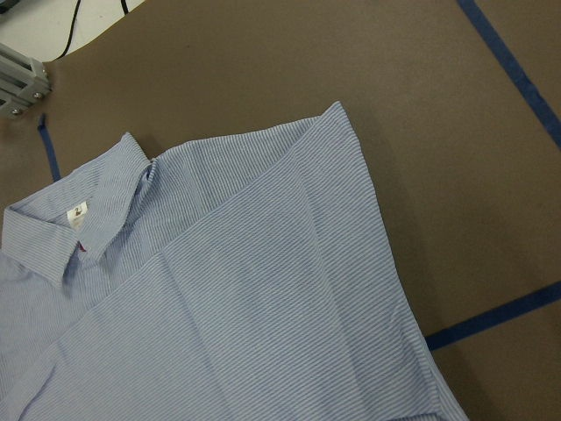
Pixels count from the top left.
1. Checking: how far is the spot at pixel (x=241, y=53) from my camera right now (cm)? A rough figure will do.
36 cm
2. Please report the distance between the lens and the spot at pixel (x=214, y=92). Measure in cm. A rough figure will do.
37 cm
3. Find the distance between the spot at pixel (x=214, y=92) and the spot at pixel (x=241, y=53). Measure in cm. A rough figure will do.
4 cm
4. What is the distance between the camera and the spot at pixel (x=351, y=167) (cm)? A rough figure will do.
30 cm
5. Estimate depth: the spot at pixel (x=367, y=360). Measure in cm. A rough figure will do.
28 cm
